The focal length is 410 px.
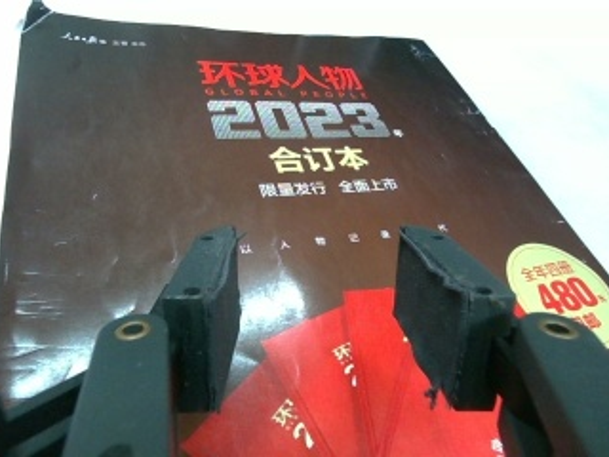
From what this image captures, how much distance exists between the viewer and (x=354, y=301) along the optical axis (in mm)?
129

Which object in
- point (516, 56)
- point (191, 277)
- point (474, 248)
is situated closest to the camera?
point (191, 277)

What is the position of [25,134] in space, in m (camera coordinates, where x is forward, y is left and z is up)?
(0.132, 0.093, 0.031)

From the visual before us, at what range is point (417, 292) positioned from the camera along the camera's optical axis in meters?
0.089

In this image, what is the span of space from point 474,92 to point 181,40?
15.9cm

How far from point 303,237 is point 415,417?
6.3 centimetres

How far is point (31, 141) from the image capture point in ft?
0.429

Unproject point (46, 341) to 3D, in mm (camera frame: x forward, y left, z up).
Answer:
(97, 63, -28)

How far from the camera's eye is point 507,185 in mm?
188

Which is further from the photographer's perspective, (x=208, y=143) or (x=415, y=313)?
(x=208, y=143)

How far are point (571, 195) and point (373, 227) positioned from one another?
11.1 cm

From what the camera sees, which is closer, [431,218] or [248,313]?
[248,313]

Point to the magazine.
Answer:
[263,191]

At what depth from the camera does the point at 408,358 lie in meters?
0.122

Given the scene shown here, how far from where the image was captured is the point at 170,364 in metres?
0.060

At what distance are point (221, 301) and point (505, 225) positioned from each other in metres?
0.137

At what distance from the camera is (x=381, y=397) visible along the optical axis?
0.113 m

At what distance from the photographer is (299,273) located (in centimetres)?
13.0
